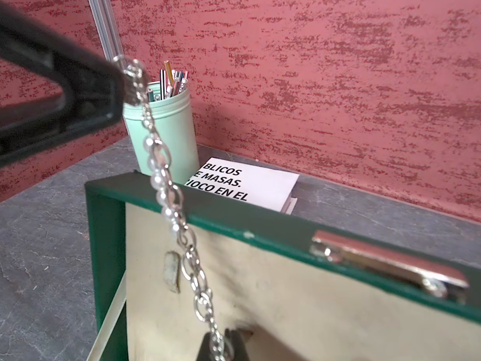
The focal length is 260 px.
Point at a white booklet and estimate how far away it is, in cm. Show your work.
Location: (259, 186)
Opposite edges: (197, 171), (290, 193)
Size in the image = √((290 - 197)² + (193 - 171)²) = 96 px
Physical size ≈ 15.2 cm
Depth = focal length · physical size / size in the image = 260 · 15.2 / 96 = 41.2 cm
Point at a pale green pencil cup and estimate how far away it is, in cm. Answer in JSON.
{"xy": [173, 111], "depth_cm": 37.7}
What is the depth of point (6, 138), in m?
0.064
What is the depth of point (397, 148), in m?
0.389
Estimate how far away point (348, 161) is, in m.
0.443
